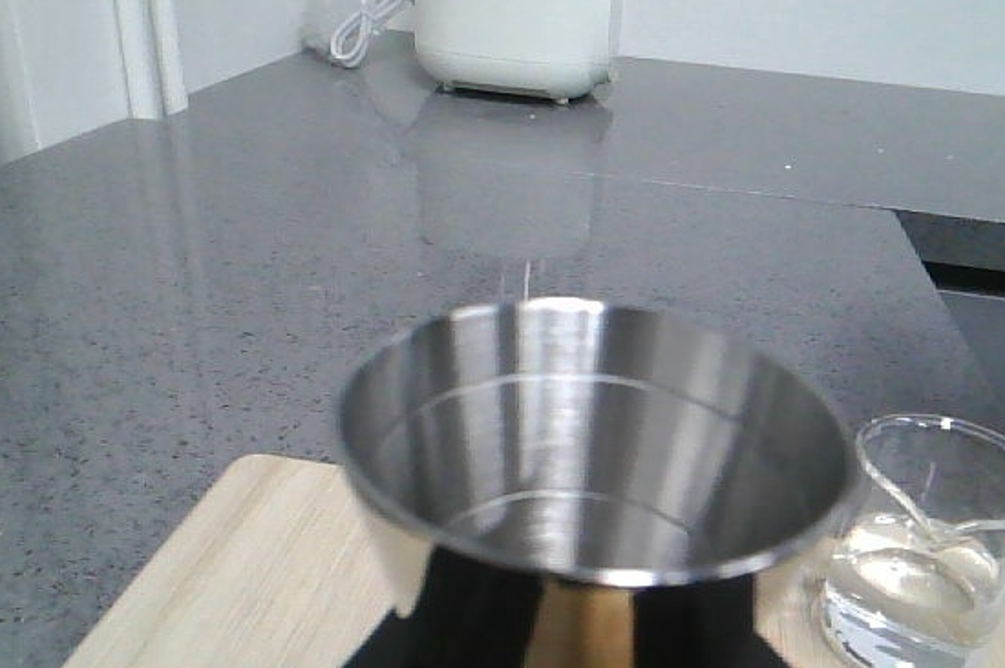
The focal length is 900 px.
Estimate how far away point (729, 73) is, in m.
1.20
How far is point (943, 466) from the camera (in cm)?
25.4
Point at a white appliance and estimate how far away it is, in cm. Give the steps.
Location: (497, 35)
Edge pixels: (415, 41), (613, 41)
Size in the image = 613 - 415 = 198 px
Actual size: about 20.2 cm
Distance from the camera = focal length * actual size / size in the image = 900 * 20.2 / 198 = 91.8 cm
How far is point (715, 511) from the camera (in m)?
0.10
